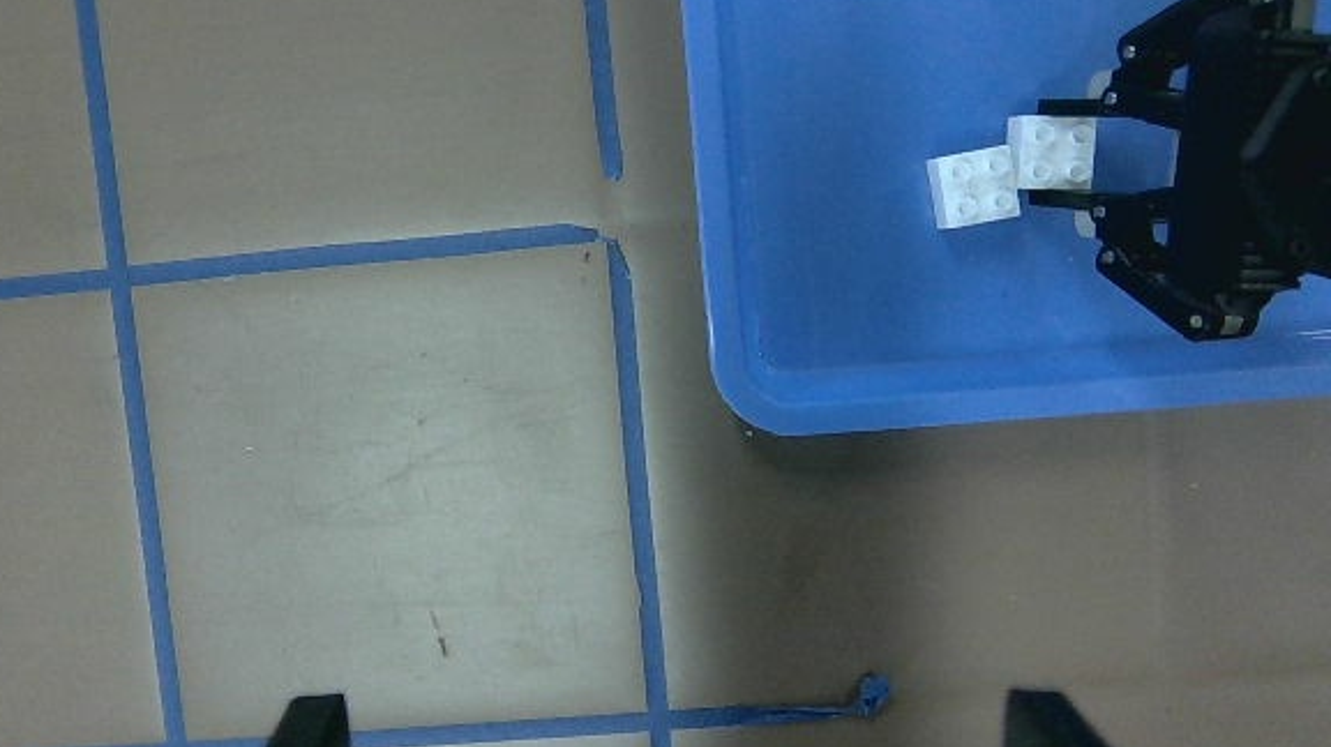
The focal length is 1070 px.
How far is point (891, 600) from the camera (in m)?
0.510
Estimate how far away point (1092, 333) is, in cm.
49.3
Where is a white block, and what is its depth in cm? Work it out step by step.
Location: (974, 190)
Opposite edges: (933, 194), (1013, 180)
Apparent size = √((1013 - 933)² + (194 - 180)²) = 81 px
True size ≈ 3.5 cm
Distance = focal length · true size / apparent size = 1070 · 3.5 / 81 = 46.2 cm
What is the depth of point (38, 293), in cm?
52.1
